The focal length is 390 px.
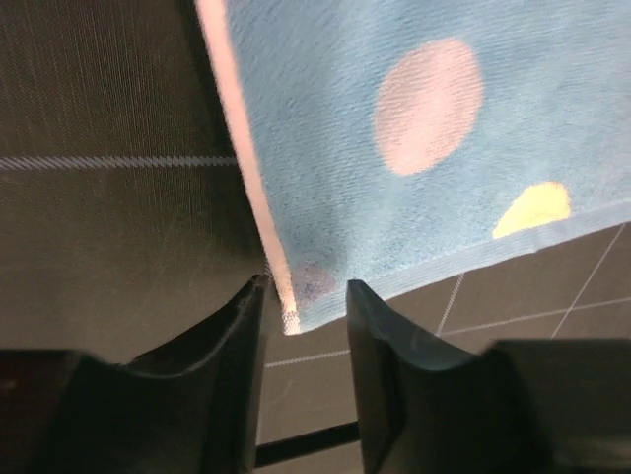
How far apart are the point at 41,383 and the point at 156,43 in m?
0.101

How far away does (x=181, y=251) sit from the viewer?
143 millimetres

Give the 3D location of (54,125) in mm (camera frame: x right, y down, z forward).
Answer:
(-74, -32, 108)

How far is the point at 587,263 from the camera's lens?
0.778ft

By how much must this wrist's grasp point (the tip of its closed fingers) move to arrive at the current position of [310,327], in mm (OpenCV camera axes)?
(1, 21, 21)

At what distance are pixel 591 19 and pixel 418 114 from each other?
69 millimetres

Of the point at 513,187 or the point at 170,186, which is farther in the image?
the point at 513,187

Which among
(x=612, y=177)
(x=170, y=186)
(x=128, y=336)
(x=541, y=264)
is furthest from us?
(x=541, y=264)

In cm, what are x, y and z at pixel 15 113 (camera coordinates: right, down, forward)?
(-8.2, -3.4, 10.4)

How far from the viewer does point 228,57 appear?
10.7cm

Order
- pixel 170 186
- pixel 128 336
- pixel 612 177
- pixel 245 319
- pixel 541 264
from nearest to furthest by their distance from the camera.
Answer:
pixel 245 319
pixel 170 186
pixel 128 336
pixel 612 177
pixel 541 264

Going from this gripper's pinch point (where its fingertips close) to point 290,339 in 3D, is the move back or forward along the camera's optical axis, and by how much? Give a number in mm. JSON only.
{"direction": "forward", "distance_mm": 39}

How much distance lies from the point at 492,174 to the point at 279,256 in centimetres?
9.4

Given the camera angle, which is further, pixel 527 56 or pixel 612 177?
pixel 612 177

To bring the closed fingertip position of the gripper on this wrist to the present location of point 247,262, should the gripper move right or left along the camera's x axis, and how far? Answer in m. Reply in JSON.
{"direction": "left", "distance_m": 0.024}

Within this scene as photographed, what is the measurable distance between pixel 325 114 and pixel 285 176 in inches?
0.97

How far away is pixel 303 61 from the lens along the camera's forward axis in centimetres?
11.5

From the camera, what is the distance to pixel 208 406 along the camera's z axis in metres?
0.062

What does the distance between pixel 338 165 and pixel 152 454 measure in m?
0.107

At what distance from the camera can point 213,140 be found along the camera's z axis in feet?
0.410

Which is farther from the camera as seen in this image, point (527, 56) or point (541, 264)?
point (541, 264)

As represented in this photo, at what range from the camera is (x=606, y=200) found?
0.194 m

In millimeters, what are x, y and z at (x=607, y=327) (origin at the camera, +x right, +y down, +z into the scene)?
(227, 69, 298)

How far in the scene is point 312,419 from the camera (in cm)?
23.4

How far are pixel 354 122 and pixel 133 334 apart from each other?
120mm

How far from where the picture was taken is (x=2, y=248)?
122mm

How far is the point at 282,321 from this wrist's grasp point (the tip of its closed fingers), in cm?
3.8
